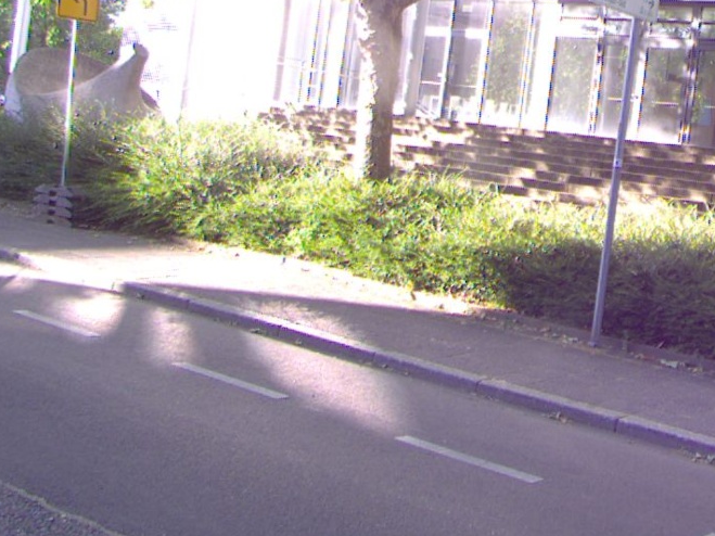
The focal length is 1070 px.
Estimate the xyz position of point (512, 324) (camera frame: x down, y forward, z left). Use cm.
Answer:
(52, 989, -144)

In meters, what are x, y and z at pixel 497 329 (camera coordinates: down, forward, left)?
(0.54, 9.64, -1.26)

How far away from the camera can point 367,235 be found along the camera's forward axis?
37.1 ft

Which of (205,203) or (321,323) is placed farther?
(205,203)

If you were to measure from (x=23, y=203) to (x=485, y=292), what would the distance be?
25.9 ft

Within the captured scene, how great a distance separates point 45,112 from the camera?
16752 mm

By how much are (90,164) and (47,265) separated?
3.53 meters

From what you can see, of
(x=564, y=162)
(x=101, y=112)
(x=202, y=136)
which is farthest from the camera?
(x=564, y=162)

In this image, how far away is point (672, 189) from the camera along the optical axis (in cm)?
1682

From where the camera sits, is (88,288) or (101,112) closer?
(88,288)

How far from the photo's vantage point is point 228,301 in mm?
10091

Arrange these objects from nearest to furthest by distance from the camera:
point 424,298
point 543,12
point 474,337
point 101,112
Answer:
point 474,337 < point 424,298 < point 101,112 < point 543,12

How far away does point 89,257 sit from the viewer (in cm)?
1175

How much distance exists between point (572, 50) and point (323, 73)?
246 inches

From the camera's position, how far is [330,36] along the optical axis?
30.5 metres

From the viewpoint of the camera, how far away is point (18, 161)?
15387mm

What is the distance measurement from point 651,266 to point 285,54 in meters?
23.6

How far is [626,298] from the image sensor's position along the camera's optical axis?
9.15 metres

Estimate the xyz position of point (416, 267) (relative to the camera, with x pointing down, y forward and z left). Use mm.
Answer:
(-2, 10821, -603)

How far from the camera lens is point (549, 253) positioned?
10.2m

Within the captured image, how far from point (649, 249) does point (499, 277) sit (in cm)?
144

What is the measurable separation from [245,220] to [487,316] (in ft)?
11.7

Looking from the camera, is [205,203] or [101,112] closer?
[205,203]
